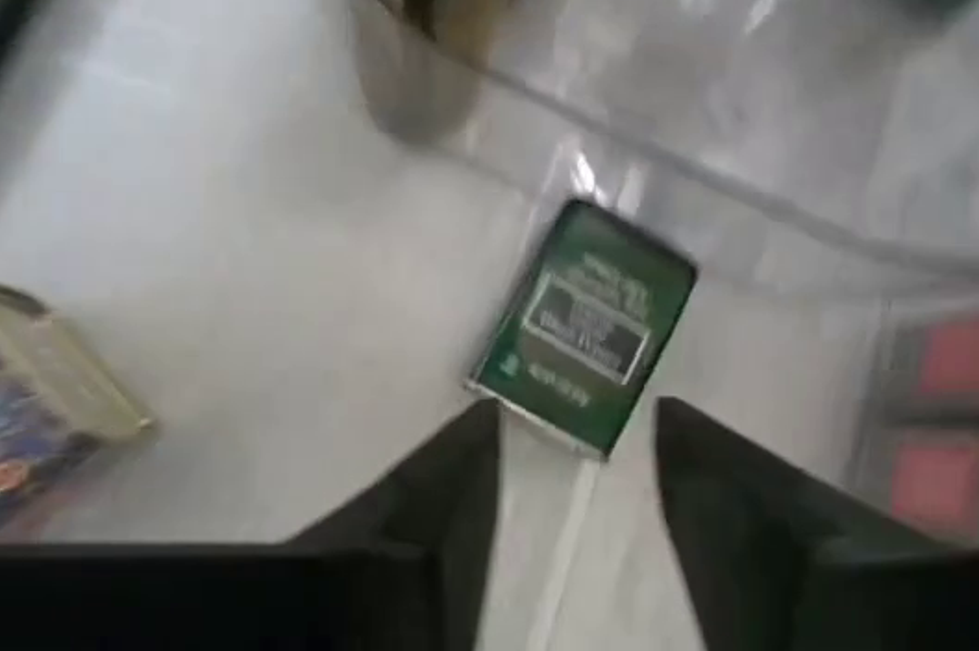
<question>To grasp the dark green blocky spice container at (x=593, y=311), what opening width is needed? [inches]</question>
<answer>2.3 in.</answer>
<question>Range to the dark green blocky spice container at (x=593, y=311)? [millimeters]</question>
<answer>217 mm.</answer>
